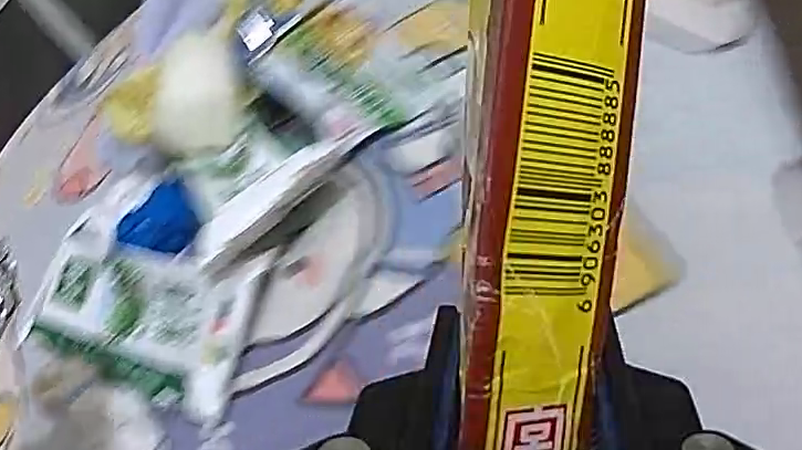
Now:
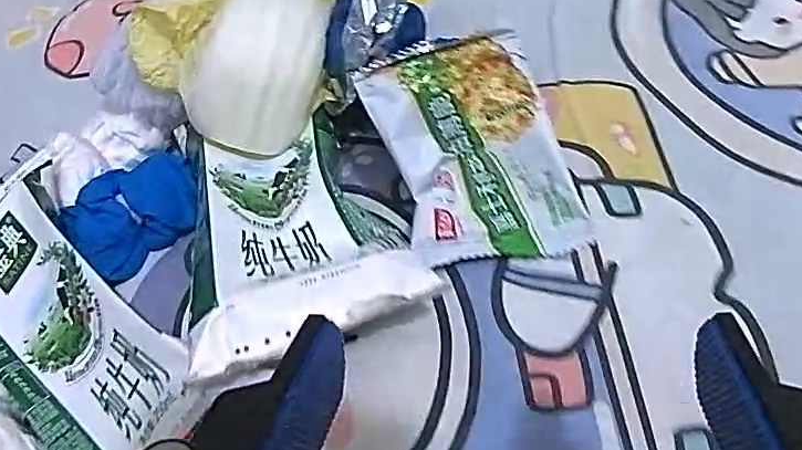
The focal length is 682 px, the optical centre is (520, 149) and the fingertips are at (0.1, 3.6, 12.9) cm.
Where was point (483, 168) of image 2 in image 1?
[359, 84]
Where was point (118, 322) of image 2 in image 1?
[159, 279]
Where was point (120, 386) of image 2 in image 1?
[171, 317]
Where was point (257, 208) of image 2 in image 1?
[226, 173]
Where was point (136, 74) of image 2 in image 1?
[122, 142]
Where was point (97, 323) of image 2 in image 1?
[147, 289]
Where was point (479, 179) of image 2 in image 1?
[356, 90]
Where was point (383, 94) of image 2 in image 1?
[273, 65]
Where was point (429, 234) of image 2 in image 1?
[335, 136]
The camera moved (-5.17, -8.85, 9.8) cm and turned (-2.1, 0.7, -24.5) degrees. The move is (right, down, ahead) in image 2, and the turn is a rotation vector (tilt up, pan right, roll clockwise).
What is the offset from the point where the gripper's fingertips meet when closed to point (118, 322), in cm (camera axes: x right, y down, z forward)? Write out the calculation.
In image 1: (159, 279)
Lens distortion: too large to triangulate
Depth by eye ~ 19.8 cm
Right of the camera ~ -13.7 cm
Down from the camera ~ 5.9 cm
From the fingertips = (right, down, depth) - fingertips = (-13.7, 5.9, 19.8) - (0.1, 3.6, 12.9) = (-13.8, 2.3, 6.9) cm
If I closed now, would that point be between the fingertips? no
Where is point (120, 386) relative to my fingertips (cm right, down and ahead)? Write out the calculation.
In image 1: (171, 317)
Lens distortion: too large to triangulate
Depth by eye ~ 19.5 cm
Right of the camera ~ -13.8 cm
Down from the camera ~ 8.2 cm
From the fingertips = (right, down, depth) - fingertips = (-13.8, 8.2, 19.5) - (0.1, 3.6, 12.9) = (-13.9, 4.6, 6.6) cm
If I closed now, would that point be between the fingertips? no
